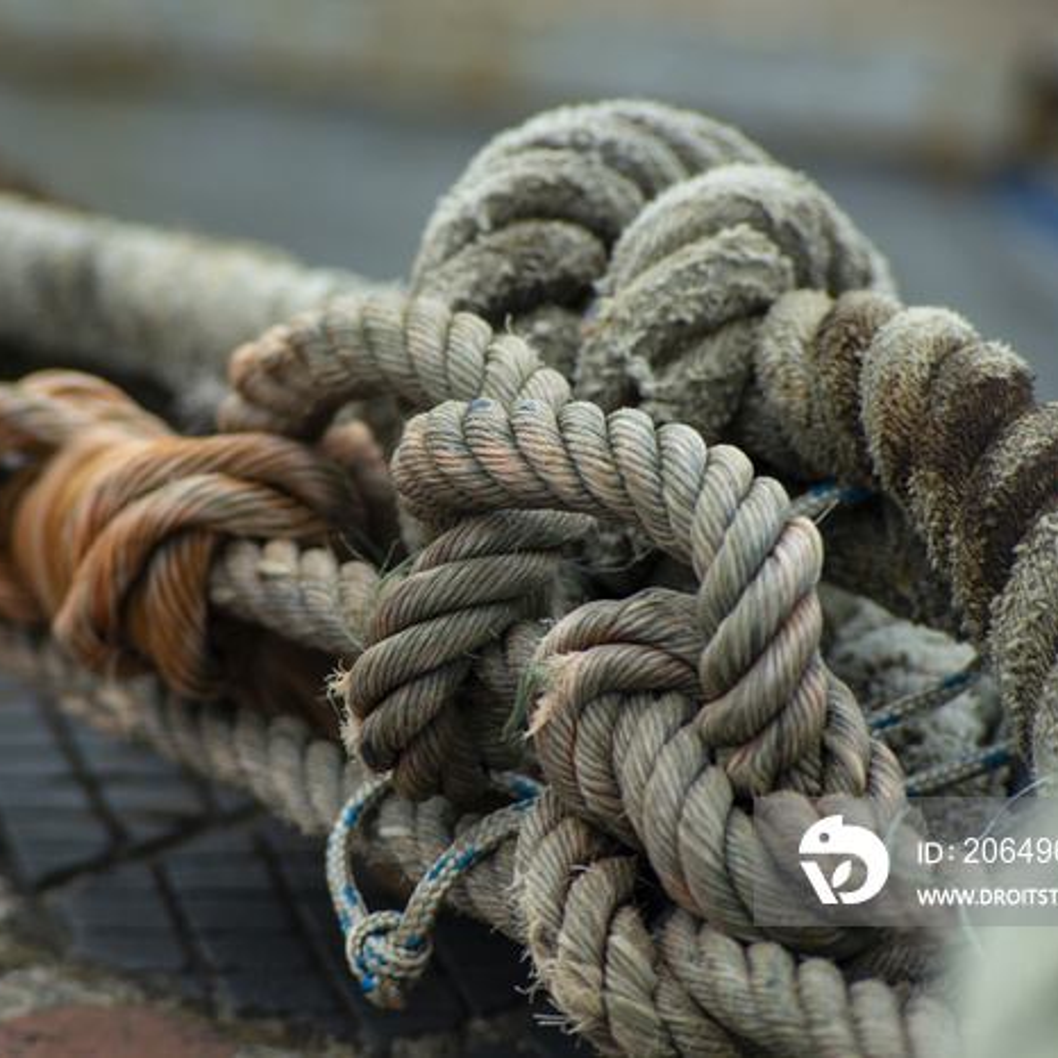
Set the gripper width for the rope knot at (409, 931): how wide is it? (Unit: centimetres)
~5.3 centimetres

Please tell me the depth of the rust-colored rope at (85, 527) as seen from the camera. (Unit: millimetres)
~973 millimetres

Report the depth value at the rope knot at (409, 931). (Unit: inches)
~34.0 inches

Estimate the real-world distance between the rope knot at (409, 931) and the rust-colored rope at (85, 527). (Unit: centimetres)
~23.9 centimetres

